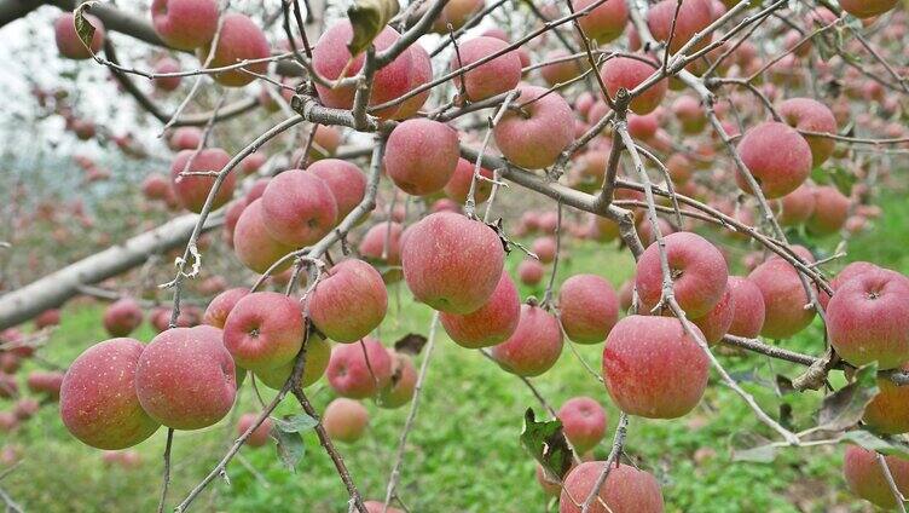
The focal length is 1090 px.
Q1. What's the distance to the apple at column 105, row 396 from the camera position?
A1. 824 mm

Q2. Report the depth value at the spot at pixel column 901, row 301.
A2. 812 mm

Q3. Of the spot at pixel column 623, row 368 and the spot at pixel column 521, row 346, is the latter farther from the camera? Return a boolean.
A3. true

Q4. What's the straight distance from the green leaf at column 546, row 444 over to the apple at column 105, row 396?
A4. 350 mm

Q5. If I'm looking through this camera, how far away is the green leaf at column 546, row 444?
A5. 899 mm

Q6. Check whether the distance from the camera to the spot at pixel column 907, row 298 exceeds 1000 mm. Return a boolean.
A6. false

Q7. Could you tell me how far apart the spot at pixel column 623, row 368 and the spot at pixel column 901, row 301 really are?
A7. 217 mm

